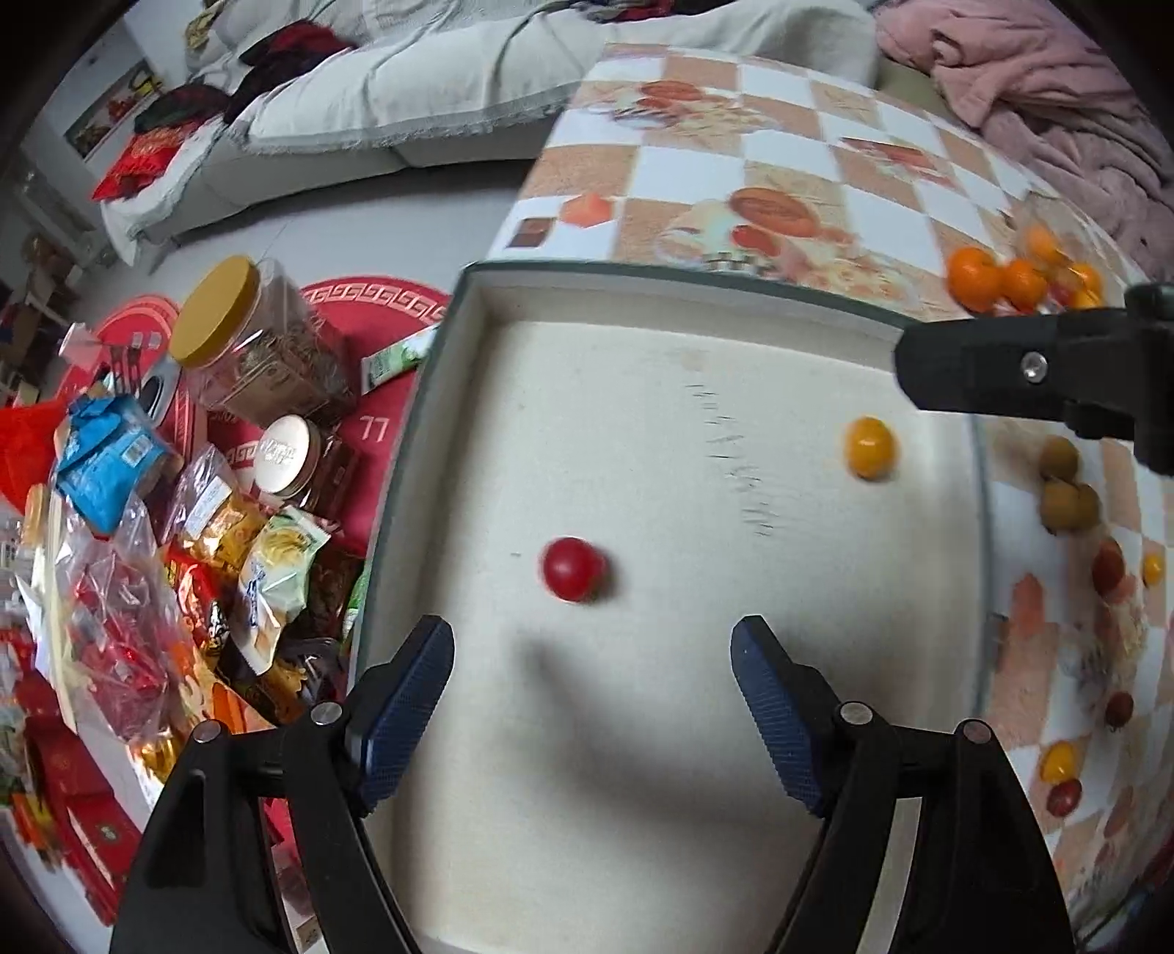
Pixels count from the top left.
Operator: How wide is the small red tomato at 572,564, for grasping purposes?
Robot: 20mm
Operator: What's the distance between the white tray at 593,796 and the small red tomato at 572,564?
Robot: 84mm
